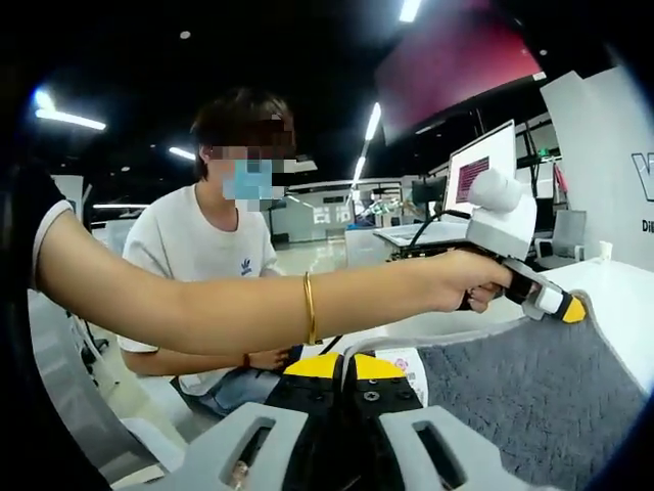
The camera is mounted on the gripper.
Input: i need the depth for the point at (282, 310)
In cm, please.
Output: I'd say 17.5 cm.
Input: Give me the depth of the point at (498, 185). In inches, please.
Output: Somewhere near 5.7 in.
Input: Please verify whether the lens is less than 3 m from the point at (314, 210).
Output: Nope.
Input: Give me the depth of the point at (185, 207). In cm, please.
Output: Around 33.0 cm.
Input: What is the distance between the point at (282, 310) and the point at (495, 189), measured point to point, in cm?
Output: I get 21.4 cm.
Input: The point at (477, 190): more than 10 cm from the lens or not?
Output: Yep.
